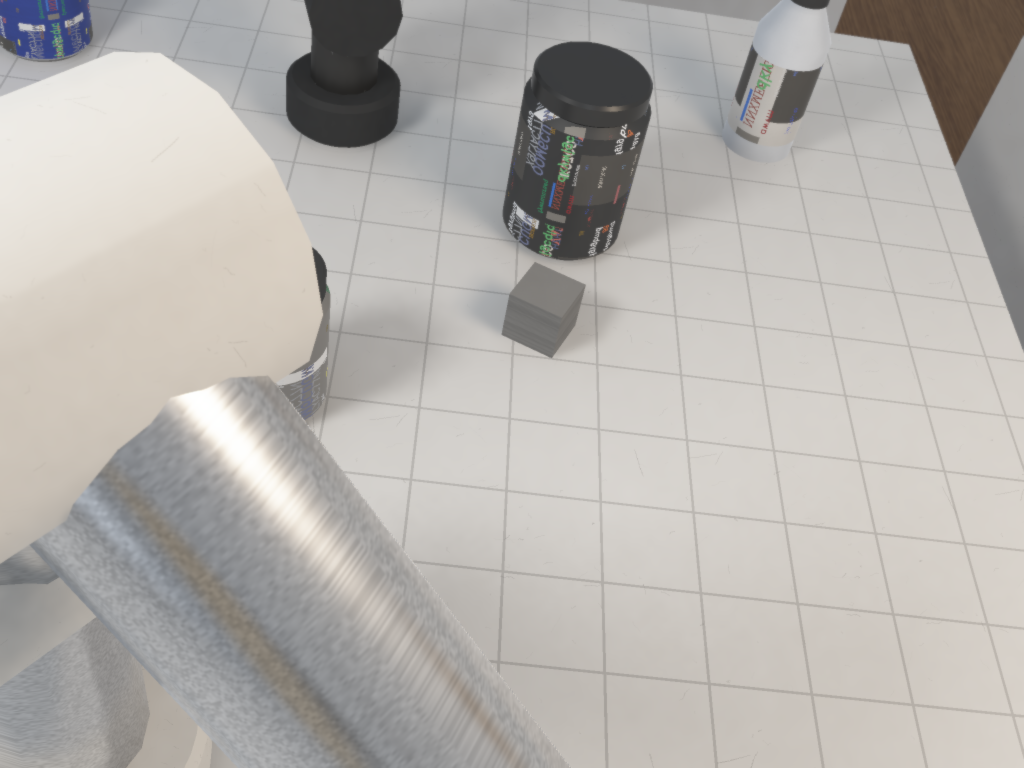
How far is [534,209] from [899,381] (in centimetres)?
25.6

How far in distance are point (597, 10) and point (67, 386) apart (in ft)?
2.80

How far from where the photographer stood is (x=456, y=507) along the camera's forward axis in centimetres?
62.4

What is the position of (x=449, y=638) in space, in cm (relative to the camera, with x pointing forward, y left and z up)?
(30.0, 1.6, -6.5)

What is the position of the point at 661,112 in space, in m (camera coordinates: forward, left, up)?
(0.908, -0.116, 0.211)

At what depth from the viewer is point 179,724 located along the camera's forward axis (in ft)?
1.59

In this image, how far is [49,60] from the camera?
0.83 m

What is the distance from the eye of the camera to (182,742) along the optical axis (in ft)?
1.57

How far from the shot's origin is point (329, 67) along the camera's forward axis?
0.79m

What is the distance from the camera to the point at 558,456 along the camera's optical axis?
2.158 ft

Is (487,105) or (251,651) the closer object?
(251,651)

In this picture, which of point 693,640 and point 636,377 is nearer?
point 693,640

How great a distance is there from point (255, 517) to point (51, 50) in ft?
2.24

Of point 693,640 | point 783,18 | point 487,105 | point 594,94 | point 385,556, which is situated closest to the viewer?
point 385,556

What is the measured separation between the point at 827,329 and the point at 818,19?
0.725ft

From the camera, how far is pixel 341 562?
0.899ft

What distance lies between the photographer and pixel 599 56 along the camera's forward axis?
721 mm
